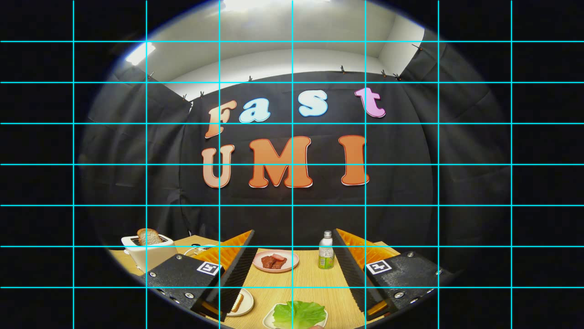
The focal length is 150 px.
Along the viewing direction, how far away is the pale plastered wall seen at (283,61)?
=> 1.208 metres.
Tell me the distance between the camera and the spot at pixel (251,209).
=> 0.828 metres.
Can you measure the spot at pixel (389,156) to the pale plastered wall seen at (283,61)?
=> 1.502 metres.
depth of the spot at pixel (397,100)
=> 0.839 metres.
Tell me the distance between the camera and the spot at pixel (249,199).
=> 0.843 metres.
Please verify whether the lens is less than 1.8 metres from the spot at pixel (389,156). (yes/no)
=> Yes.
